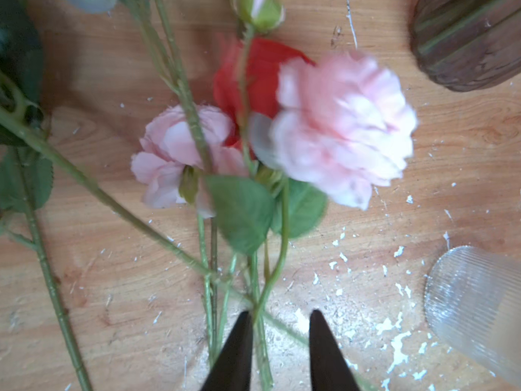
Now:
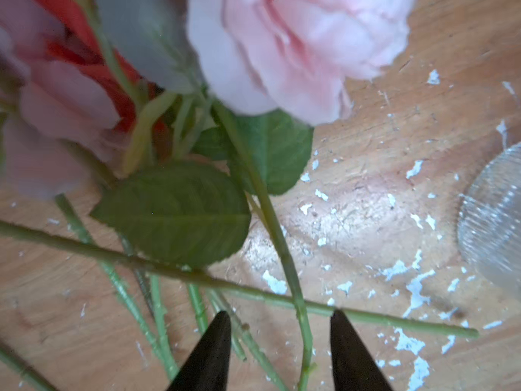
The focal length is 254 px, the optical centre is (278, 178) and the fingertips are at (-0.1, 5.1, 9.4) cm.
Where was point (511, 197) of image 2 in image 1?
[455, 281]
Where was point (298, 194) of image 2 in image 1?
[329, 253]
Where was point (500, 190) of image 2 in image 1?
[448, 275]
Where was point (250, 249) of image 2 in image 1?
[292, 288]
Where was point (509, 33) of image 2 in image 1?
[446, 185]
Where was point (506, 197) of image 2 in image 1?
[451, 281]
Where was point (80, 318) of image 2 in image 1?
[151, 325]
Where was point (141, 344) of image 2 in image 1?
[188, 361]
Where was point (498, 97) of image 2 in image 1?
[443, 217]
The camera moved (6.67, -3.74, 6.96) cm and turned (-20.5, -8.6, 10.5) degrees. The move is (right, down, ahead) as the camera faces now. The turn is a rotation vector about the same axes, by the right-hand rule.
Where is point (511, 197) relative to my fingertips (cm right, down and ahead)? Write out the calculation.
In image 1: (455, 281)
Lens distortion: small, but non-square pixels can throw off triangulation
Depth ≈ 13.7 cm
Right of the camera = (x - centre x) × depth / focal length = (511 - 278) × 13.7 / 254 = 12.6 cm
Down from the camera = (y - centre y) × depth / focal length = (197 - 178) × 13.7 / 254 = 1.0 cm
From the fingertips = (right, down, depth) - fingertips = (12.6, 1.0, 13.7) - (-0.1, 5.1, 9.4) = (12.7, -4.1, 4.3) cm
Would the fingertips close on that exact spot? no
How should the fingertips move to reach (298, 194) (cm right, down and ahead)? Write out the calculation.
In image 1: (329, 253)
Lens distortion: small
Without the rotation = (329, 253) rotated by (20.5, 8.6, -10.5) degrees = (373, 147)
Shift in x = 373 - 298 = 75 px
Pixels from centre = 373 - 278 = 95 px
Depth = (focal length × move right - pixels from centre × move ahead) / shift = (254 × 6.67 - 95 × 6.96) / 75 = (1694.18 - 661.2) / 75 = 1032.98 / 75 = 13.8 cm
Right of the camera = (x - centre x) × depth / focal length = (298 - 278) × 13.8 / 254 = 1.1 cm
Down from the camera = (y - centre y) × depth / focal length = (194 - 178) × 13.8 / 254 = 0.9 cm
From the fingertips = (right, down, depth) - fingertips = (1.1, 0.9, 13.8) - (-0.1, 5.1, 9.4) = (1.2, -4.2, 4.4) cm
Would the fingertips close on that exact spot? no
